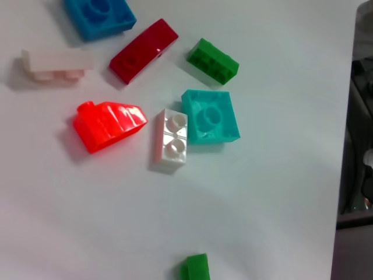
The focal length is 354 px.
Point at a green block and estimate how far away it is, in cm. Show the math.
Location: (195, 269)
Opposite edges: (180, 266), (208, 266)
Apparent span = 208 - 180 = 28 px
Physical span ~ 1.5 cm
Distance from the camera = focal length * physical span / apparent span = 354 * 1.5 / 28 = 19.0 cm
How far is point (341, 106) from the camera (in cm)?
30.3
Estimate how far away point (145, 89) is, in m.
0.213
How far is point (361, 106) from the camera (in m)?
1.425
